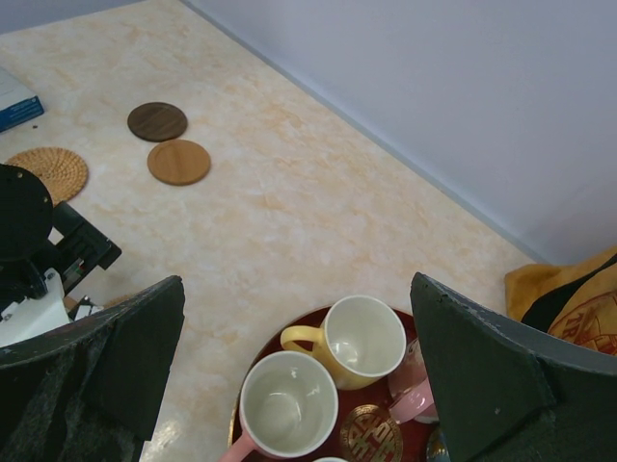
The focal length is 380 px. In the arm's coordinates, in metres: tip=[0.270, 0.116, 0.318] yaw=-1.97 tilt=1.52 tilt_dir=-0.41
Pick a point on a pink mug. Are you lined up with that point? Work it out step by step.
Pink mug: pixel (408, 401)
Where the gripper would land if lowered straight down: (247, 405)
Offset right in the image ≈ 0.139 m
Offset up in the image ≈ 0.008 m
Image right, in the arm's axes = (cos(yaw), sin(yaw)) = (cos(-1.97), sin(-1.97)) = (-0.389, -0.921)
Image up, in the arm's axes = (-sin(yaw), cos(yaw)) = (0.921, -0.389)
Move = offset right × image right + offset up × image up = 0.139 × (-0.389, -0.921) + 0.008 × (0.921, -0.389) = (-0.047, -0.131) m
Target = tip + move = (0.270, 0.116) + (-0.047, -0.131) = (0.223, -0.015) m
Distance to move = √((-0.047)² + (-0.131)²) = 0.139 m
Lined up (within 0.02 m)? 0.139 ≥ 0.02, so no
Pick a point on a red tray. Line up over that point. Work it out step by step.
Red tray: pixel (364, 435)
Where the gripper would land if lowered straight down: (247, 405)
Offset right in the image ≈ 0.134 m
Offset up in the image ≈ -0.004 m
Image right, in the arm's axes = (cos(yaw), sin(yaw)) = (cos(-1.97), sin(-1.97)) = (-0.389, -0.921)
Image up, in the arm's axes = (-sin(yaw), cos(yaw)) = (0.921, -0.389)
Move = offset right × image right + offset up × image up = 0.134 × (-0.389, -0.921) + (-0.004) × (0.921, -0.389) = (-0.056, -0.122) m
Target = tip + move = (0.270, 0.116) + (-0.056, -0.122) = (0.214, -0.006) m
Distance to move = √((-0.056)² + (-0.122)²) = 0.134 m
Already lined up (within 0.02 m)? 0.134 ≥ 0.02, so no
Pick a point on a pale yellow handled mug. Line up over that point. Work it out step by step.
Pale yellow handled mug: pixel (359, 342)
Where the gripper would land if lowered straight down: (247, 405)
Offset right in the image ≈ 0.125 m
Offset up in the image ≈ 0.087 m
Image right, in the arm's axes = (cos(yaw), sin(yaw)) = (cos(-1.97), sin(-1.97)) = (-0.389, -0.921)
Image up, in the arm's axes = (-sin(yaw), cos(yaw)) = (0.921, -0.389)
Move = offset right × image right + offset up × image up = 0.125 × (-0.389, -0.921) + 0.087 × (0.921, -0.389) = (0.032, -0.149) m
Target = tip + move = (0.270, 0.116) + (0.032, -0.149) = (0.302, -0.033) m
Distance to move = √(0.032² + (-0.149)²) = 0.152 m
Already lined up (within 0.02 m)? 0.152 ≥ 0.02, so no
